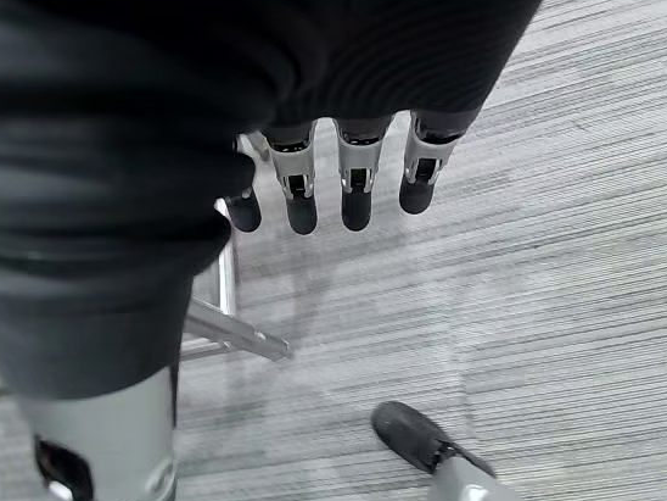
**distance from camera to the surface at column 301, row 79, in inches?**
3 inches

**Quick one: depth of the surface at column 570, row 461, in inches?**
21 inches

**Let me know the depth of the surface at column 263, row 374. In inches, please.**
26 inches

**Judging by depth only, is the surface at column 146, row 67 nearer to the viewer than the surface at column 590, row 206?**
yes

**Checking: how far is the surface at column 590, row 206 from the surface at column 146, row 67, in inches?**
28 inches

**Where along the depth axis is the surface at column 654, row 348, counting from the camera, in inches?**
22 inches

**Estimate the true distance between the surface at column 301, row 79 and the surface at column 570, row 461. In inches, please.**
26 inches

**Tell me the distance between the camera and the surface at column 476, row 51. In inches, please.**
3 inches

